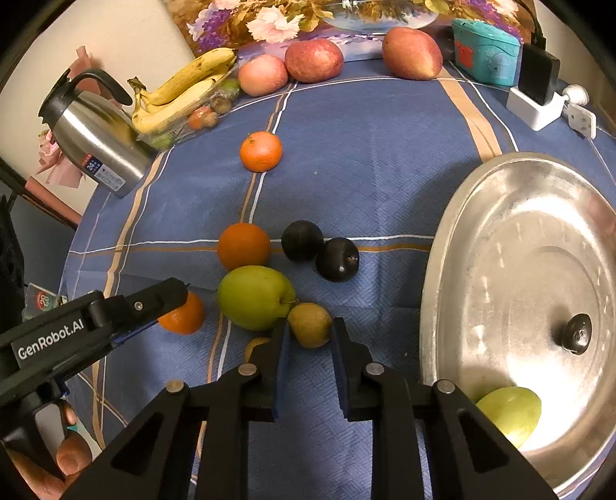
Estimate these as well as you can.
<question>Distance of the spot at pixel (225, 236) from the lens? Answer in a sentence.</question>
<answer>I'd estimate 5.9in.</answer>
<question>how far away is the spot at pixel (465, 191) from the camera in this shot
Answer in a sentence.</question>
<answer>Its depth is about 4.1in.</answer>
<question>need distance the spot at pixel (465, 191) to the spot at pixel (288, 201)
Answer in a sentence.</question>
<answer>That's roughly 5.0in.</answer>
